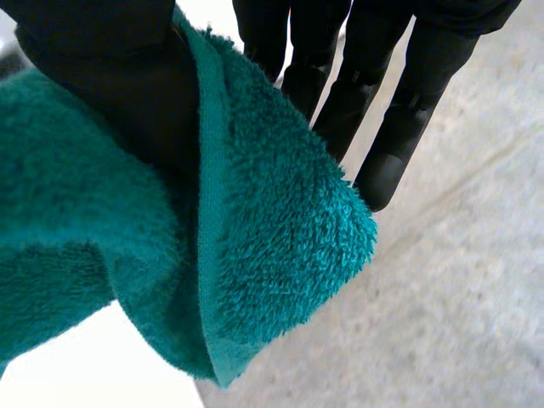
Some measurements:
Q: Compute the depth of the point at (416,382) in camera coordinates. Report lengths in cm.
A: 59.8cm
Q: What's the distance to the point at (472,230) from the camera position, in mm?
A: 678mm
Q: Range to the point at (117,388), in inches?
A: 19.5in
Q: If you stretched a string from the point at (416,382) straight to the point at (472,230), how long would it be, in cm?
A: 31.6cm
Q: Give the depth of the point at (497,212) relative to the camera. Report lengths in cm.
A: 67.8cm
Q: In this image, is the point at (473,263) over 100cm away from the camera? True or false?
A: False
